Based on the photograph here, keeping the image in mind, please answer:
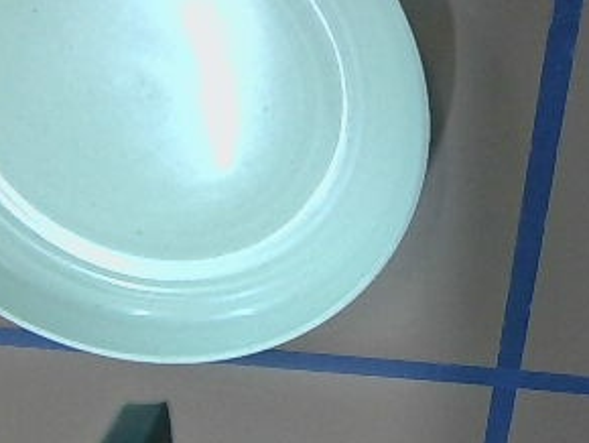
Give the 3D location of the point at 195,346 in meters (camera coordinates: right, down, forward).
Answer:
(-0.036, 0.046, 0.361)

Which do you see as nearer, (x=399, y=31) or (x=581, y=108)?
(x=399, y=31)

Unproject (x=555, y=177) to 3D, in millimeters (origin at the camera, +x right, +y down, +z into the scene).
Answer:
(92, -15, 330)

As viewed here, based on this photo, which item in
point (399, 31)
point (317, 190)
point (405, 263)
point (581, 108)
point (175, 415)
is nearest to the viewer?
point (399, 31)

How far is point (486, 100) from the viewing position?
0.318m

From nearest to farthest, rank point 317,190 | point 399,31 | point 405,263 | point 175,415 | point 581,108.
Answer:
point 399,31
point 581,108
point 317,190
point 405,263
point 175,415

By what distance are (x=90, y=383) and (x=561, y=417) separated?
0.198 meters

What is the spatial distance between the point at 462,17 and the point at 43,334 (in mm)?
192

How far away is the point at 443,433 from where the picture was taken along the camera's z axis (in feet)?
1.317

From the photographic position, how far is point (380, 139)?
1.032 feet

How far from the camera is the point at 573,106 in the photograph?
315 millimetres

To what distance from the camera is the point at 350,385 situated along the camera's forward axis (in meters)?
0.394

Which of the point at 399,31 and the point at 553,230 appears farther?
the point at 553,230

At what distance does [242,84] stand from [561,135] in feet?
0.364

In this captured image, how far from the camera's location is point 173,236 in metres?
0.358

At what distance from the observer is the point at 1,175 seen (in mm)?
353

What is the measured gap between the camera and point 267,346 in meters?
0.352

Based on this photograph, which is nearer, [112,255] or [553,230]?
[553,230]

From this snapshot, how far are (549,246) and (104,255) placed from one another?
6.54 inches

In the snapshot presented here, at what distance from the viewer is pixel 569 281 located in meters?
0.352

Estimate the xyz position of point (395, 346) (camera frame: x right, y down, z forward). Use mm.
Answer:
(40, 50, 380)

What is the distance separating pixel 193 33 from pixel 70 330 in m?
0.124
